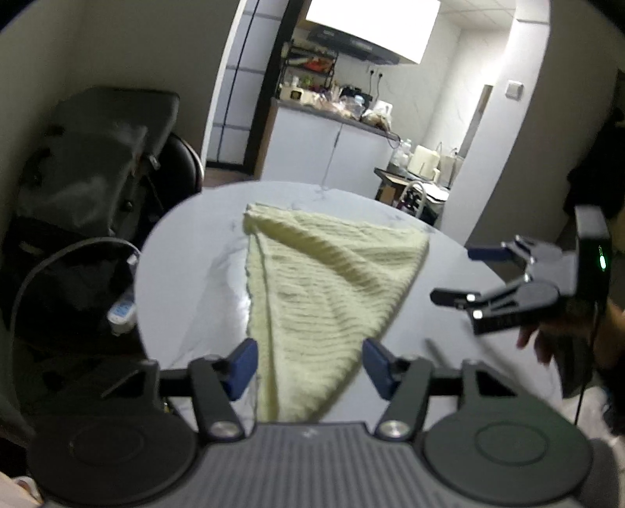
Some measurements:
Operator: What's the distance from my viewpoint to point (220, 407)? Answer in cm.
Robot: Around 6.9cm.
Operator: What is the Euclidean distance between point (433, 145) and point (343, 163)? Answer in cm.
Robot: approx 105.6cm
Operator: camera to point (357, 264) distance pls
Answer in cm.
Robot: Its depth is about 30.8cm.
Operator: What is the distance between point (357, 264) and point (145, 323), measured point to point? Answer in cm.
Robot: Close to 21.6cm.
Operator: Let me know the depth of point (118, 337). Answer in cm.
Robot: About 45.9cm.
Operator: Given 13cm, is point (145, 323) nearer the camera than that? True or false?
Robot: false
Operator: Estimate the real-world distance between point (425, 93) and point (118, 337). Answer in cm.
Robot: Looks like 299.7cm.
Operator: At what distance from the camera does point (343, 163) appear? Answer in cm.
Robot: Somewhere near 209.9cm.
